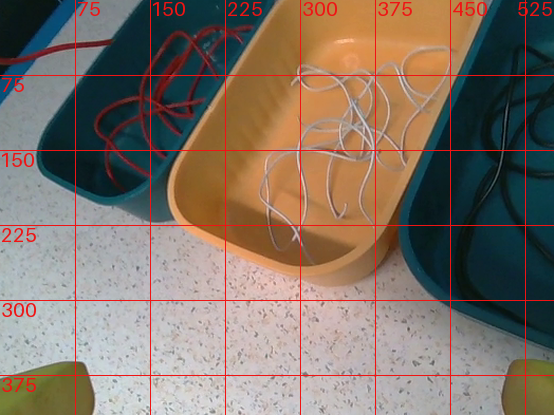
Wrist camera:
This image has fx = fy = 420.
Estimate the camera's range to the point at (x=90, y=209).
41.5 centimeters or so.
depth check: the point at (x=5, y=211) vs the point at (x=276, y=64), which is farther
the point at (x=5, y=211)
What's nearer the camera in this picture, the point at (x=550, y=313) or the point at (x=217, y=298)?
The point at (x=550, y=313).
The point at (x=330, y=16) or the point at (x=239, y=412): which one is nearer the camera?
The point at (x=239, y=412) is nearer the lens.
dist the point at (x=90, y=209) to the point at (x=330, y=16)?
It comes to 29.0 centimeters.
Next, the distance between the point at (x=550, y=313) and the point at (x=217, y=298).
Roughly 22.1 centimeters in a straight line.
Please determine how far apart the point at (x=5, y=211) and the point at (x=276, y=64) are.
Best guess: 34.2 centimeters.
